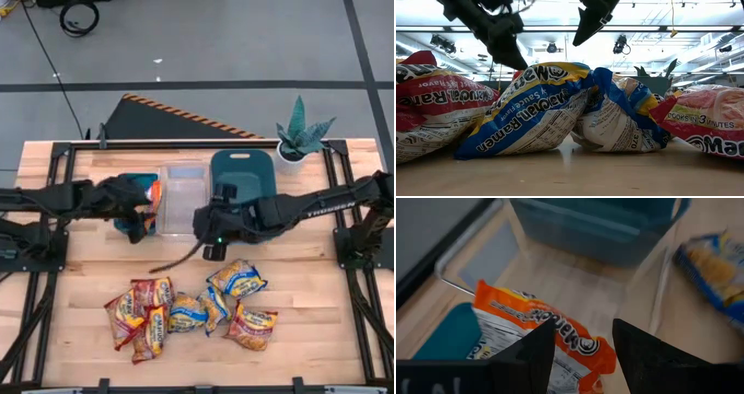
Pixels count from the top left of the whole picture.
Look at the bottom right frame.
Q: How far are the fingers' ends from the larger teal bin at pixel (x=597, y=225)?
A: 176 mm.
